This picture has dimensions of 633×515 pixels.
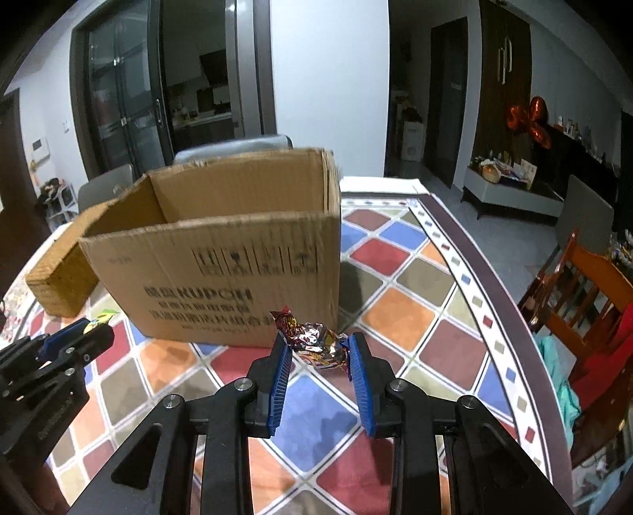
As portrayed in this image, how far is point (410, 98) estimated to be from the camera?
272.1 centimetres

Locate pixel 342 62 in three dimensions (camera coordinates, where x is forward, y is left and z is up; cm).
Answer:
(86.7, -10.8, 103.2)

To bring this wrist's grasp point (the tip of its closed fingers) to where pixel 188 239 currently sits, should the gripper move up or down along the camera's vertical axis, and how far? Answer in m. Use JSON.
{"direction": "up", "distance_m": 0.057}

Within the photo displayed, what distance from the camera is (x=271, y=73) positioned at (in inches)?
35.30

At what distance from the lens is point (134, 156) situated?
1.197 meters

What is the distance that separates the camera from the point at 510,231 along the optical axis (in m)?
1.727

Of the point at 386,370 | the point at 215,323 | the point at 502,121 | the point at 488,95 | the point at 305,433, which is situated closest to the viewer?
the point at 386,370

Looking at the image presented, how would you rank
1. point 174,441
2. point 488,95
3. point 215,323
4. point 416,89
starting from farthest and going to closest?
point 416,89, point 488,95, point 215,323, point 174,441

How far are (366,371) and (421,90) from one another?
145.23 inches

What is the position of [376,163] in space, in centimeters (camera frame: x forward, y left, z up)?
(124.9, -31.7, 61.6)

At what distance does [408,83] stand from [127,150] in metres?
3.614

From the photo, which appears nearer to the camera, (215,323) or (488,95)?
(215,323)

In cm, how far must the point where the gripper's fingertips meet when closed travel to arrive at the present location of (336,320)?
7.0

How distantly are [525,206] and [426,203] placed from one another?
2.207m

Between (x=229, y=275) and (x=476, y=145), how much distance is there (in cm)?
248.1

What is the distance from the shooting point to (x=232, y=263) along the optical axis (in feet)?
0.491

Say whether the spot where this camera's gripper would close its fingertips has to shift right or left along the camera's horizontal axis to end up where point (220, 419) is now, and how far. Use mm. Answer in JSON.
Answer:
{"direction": "left", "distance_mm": 28}

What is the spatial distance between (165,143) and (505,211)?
296.8 cm

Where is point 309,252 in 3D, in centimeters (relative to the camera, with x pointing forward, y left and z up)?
(14.4, 0.6, 1.2)

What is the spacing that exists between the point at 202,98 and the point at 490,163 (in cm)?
373.6

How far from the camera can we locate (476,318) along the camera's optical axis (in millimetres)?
247

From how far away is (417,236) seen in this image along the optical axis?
1.230 ft

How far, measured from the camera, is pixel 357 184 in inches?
21.25

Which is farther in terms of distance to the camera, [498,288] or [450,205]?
[450,205]

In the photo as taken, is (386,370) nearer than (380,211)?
Yes

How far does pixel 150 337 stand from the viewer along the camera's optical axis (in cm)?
23.6

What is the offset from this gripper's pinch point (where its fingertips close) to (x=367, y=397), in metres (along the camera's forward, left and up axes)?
(-0.060, -0.014, -0.003)
